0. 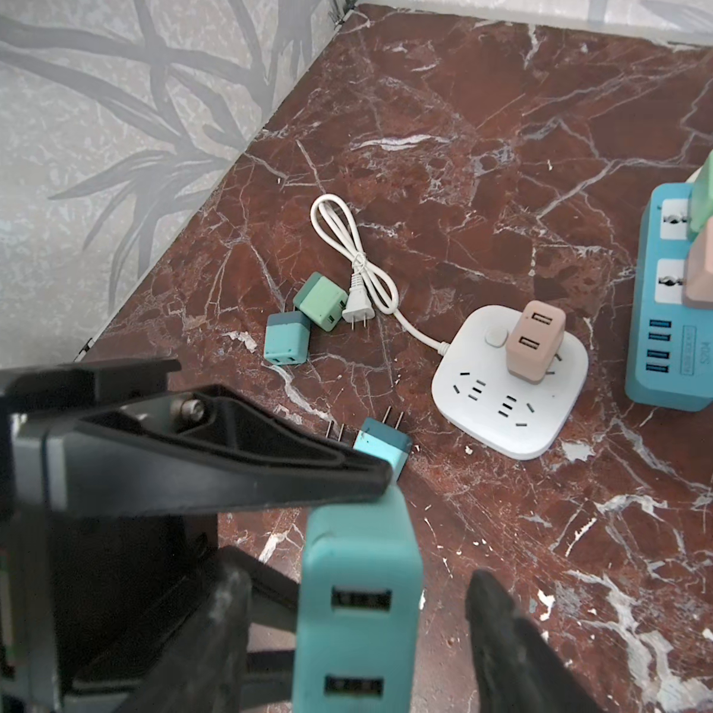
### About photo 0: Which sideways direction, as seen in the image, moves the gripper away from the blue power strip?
left

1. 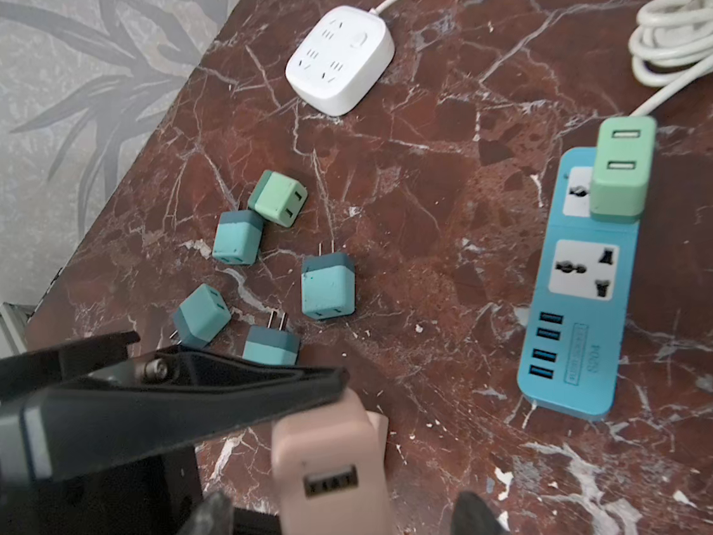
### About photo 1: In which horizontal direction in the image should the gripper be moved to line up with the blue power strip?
right

